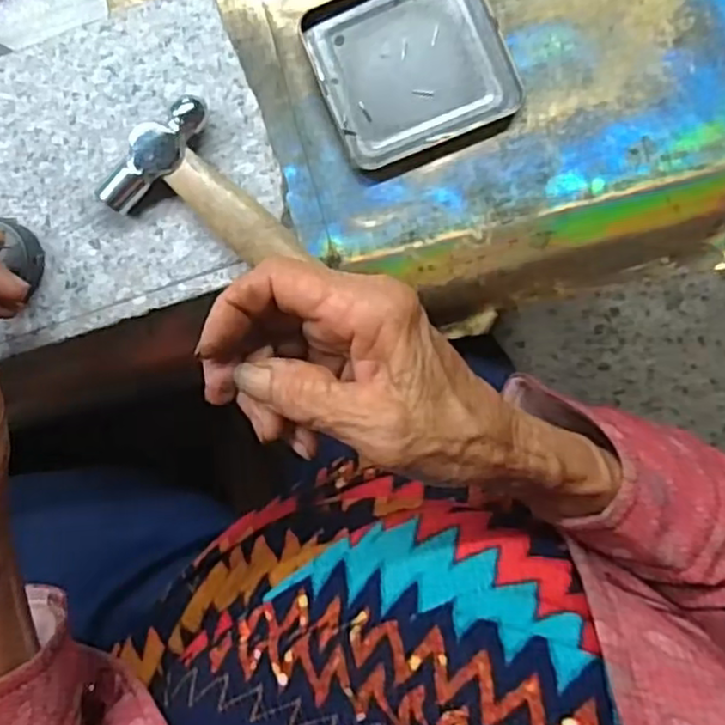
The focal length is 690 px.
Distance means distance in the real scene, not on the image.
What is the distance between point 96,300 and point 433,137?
0.674 feet

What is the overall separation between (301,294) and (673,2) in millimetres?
292

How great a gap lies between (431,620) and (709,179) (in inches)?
10.76

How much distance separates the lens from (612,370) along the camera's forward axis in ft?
3.199

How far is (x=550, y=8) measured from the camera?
38.8 centimetres

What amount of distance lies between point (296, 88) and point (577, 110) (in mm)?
151

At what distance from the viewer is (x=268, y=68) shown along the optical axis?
372 mm

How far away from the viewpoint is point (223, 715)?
30.1cm

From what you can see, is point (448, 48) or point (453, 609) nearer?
point (453, 609)

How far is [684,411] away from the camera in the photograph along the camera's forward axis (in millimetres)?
983

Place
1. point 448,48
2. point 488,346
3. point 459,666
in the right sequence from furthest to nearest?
point 488,346 → point 448,48 → point 459,666

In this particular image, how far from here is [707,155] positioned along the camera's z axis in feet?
1.317

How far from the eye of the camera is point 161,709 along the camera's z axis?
0.318m

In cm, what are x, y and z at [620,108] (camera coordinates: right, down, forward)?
(13.0, -13.9, 39.5)

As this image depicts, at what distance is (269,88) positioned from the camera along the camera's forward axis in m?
0.373

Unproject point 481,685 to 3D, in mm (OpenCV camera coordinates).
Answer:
(36, 111, 276)

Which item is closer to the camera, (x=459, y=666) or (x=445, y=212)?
(x=459, y=666)

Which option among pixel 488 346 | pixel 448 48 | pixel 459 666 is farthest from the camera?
pixel 488 346

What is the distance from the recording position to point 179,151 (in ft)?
0.941

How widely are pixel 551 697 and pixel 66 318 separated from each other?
240 millimetres

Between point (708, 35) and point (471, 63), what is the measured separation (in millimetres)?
120

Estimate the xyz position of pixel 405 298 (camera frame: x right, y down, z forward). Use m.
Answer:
(0.011, -0.023, 0.239)
